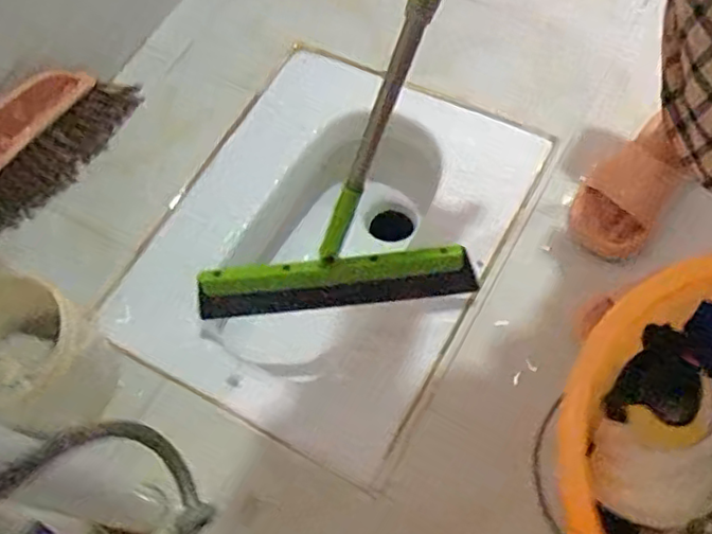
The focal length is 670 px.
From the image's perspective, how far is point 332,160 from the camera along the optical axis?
40.81 inches

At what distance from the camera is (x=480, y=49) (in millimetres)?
1146

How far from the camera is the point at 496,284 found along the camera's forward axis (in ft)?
2.75

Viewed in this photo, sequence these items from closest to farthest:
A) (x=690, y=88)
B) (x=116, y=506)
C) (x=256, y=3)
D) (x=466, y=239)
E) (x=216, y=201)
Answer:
(x=690, y=88) → (x=116, y=506) → (x=466, y=239) → (x=216, y=201) → (x=256, y=3)

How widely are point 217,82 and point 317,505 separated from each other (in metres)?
0.70

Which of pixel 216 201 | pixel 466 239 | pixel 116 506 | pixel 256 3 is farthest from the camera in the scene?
pixel 256 3

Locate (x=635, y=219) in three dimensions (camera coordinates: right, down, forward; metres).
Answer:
(0.337, -0.057, 0.794)

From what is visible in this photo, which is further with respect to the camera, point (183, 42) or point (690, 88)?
point (183, 42)

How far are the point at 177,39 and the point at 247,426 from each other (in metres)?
0.60

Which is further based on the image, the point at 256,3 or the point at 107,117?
the point at 256,3

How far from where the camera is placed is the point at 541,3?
116.7 cm

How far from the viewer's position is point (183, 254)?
0.94 meters

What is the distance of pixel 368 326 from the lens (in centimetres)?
86.3

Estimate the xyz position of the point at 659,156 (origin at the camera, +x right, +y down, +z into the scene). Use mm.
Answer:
(381, -139, 823)

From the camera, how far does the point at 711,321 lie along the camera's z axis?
20.63 inches

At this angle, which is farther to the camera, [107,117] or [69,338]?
[107,117]

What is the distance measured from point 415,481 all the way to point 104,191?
590 millimetres

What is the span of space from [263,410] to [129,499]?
0.558 ft

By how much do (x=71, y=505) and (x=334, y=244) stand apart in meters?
0.38

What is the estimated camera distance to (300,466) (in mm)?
771

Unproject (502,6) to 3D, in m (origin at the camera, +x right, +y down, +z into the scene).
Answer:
(0.252, -0.447, 1.142)

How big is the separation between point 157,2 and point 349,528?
2.596 feet

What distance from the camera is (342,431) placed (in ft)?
2.58
